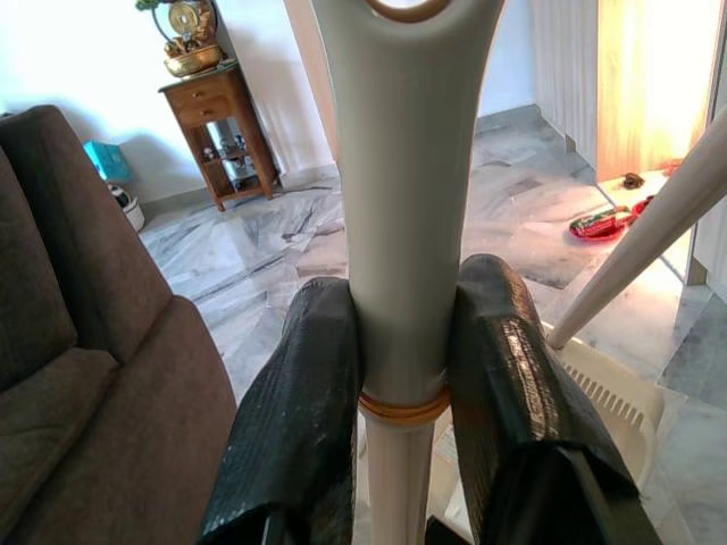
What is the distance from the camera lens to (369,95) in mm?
64

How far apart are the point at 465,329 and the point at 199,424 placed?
2.765 feet

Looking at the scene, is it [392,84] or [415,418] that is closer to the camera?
[392,84]

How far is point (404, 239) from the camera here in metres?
0.07

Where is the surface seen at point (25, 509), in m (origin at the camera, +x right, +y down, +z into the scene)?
(-0.366, 0.255, 0.496)

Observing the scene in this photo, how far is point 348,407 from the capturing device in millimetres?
63

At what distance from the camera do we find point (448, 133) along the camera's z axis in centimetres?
6.6

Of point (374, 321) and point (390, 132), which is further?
point (374, 321)

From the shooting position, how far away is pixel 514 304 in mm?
78

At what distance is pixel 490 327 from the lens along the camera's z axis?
73 millimetres

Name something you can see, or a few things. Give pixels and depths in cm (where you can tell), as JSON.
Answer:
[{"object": "cream dustpan", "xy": [620, 397]}, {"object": "grey brush handle", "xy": [402, 204], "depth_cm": 7.1}]

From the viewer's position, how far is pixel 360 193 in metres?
0.07

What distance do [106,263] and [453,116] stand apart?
2.719 feet

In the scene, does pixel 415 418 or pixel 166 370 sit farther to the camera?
pixel 166 370

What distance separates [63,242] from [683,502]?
1070 mm

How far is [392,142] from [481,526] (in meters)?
0.06

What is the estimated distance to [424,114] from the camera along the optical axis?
0.208 feet

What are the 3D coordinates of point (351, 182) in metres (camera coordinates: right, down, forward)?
(-0.002, -0.014, 0.074)
